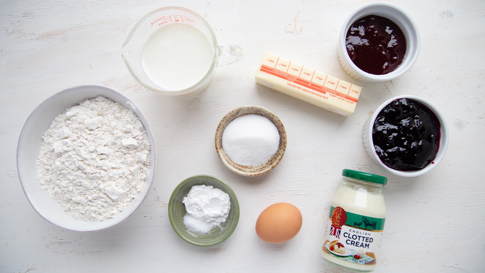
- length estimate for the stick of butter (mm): 120
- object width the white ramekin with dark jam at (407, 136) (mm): 93
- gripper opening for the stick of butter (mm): 37
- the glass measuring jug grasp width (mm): 95
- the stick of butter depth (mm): 359
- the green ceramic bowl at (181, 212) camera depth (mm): 370
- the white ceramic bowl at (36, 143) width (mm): 149
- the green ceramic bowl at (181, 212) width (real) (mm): 82
